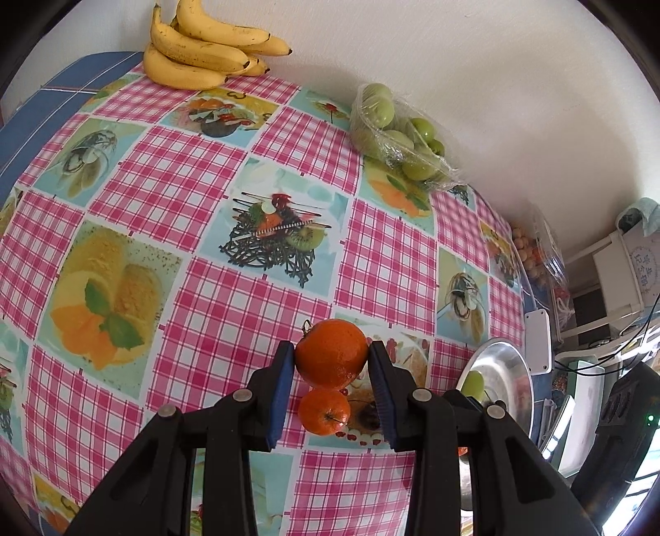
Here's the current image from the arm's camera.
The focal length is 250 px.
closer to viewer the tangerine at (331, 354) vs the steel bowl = tangerine
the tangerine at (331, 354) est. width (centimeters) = 3.5
